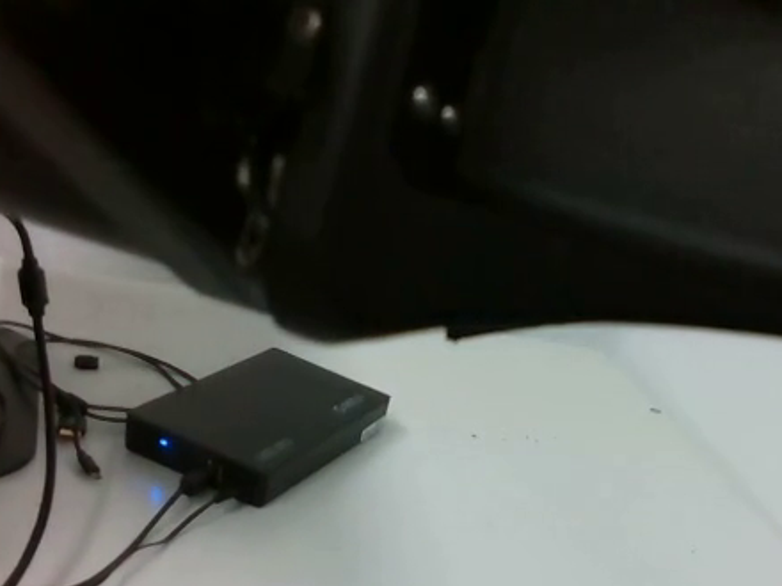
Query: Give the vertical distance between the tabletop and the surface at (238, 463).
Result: 20 mm.
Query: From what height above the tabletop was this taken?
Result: 317 mm.
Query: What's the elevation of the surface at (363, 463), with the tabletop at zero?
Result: 0 mm.
